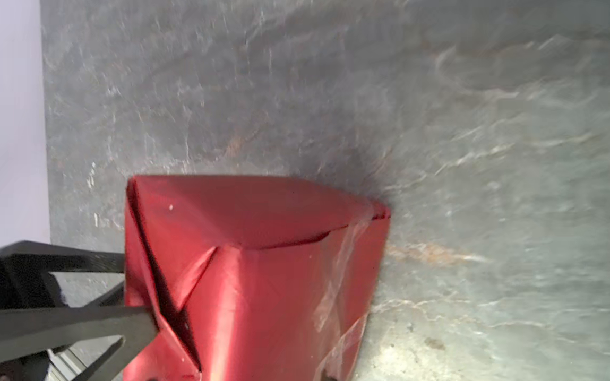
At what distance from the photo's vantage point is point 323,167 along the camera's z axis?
0.825ft

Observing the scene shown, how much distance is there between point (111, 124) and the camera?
39.6 centimetres

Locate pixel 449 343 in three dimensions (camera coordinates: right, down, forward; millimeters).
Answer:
(79, 81, 220)

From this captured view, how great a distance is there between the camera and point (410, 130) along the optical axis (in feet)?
0.725

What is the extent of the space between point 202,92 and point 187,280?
0.213 meters

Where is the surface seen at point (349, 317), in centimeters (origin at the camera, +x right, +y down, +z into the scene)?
(2.4, 6.8, 21.3)

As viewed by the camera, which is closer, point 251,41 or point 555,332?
point 555,332

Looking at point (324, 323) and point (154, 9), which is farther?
point (154, 9)

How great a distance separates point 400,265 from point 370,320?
0.138 feet

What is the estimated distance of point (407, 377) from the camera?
234mm

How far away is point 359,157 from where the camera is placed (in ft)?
0.781

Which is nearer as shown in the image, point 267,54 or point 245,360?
point 245,360

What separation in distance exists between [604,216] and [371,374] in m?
0.149

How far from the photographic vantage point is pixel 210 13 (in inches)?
11.58

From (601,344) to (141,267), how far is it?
0.210 m

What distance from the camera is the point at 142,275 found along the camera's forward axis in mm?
150

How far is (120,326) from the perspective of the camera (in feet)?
0.478

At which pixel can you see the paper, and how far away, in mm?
(276, 301), 144 mm
